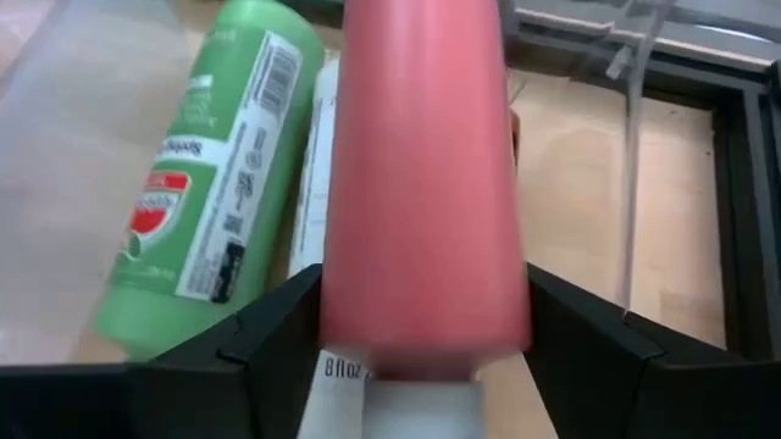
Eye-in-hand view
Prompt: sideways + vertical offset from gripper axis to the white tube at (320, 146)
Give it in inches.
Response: 1.4 inches left and 1.2 inches up should do it.

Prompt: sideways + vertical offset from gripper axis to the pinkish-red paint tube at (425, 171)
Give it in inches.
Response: 0.1 inches left and 1.4 inches up should do it.

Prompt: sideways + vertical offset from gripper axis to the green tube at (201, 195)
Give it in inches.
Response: 2.8 inches left and 0.6 inches up should do it.

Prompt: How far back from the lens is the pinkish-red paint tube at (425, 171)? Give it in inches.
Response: I'd say 3.3 inches.

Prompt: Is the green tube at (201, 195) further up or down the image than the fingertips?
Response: In the image, the green tube at (201, 195) appears further up.

